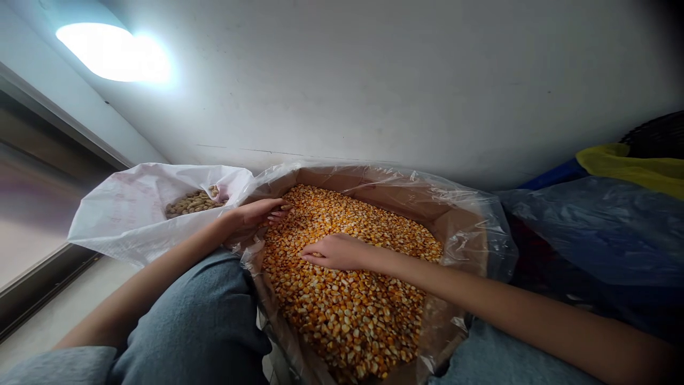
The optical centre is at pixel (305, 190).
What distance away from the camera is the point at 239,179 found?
0.553m

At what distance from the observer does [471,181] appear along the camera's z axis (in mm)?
436

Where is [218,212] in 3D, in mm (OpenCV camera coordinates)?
(-168, 56, 326)

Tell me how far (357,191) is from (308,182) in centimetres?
16.0

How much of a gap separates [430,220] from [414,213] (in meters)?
0.043

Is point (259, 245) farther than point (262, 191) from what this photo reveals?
No

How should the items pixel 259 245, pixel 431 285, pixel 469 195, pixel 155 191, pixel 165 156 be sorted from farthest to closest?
pixel 165 156 → pixel 155 191 → pixel 469 195 → pixel 259 245 → pixel 431 285

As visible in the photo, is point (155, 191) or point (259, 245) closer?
point (259, 245)

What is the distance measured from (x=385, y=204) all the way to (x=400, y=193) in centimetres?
8.2

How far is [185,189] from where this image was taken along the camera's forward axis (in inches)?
21.85

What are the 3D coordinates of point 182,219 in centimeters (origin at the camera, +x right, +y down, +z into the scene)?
(-22.5, 6.9, 30.7)

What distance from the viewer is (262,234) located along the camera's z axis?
14.69 inches

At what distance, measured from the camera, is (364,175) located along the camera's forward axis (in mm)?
461

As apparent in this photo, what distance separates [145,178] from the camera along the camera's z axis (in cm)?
47.7

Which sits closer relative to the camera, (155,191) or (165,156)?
(155,191)

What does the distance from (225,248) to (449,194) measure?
1.562ft

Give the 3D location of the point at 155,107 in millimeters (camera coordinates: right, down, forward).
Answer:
(-391, -291, 440)

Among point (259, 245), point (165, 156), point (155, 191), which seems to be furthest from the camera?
point (165, 156)

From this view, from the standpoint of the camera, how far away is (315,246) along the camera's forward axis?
0.850 ft

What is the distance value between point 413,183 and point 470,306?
1.023 feet

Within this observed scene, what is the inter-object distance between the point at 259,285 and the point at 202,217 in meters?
0.188

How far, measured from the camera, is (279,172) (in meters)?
0.412

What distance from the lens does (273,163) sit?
53.9cm
